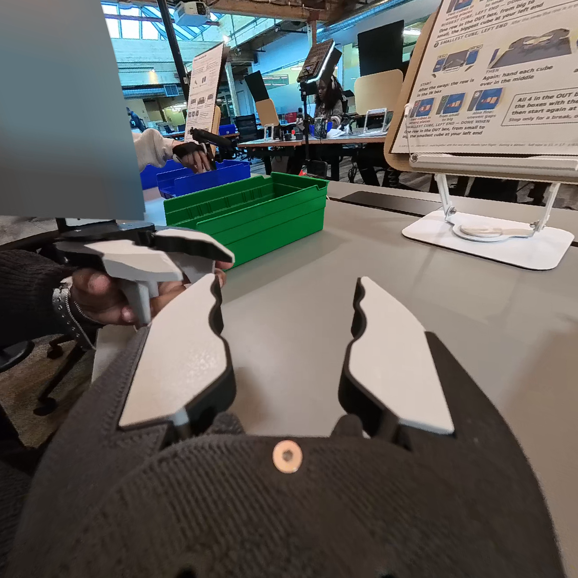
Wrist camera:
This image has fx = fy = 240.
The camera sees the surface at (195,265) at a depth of 23 cm.
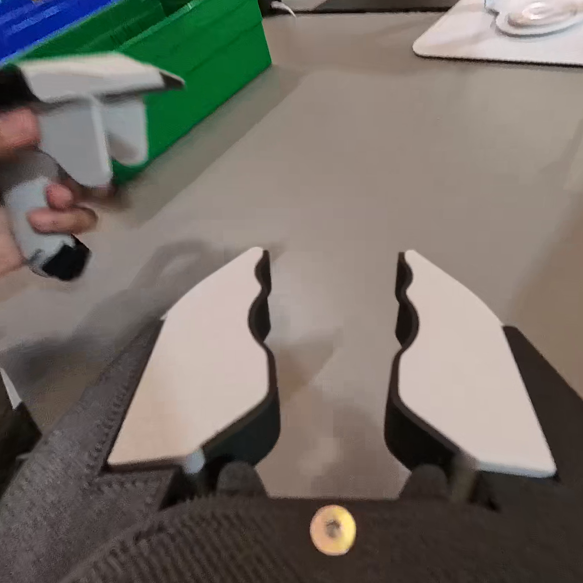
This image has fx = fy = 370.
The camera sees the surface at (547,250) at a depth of 20 cm.
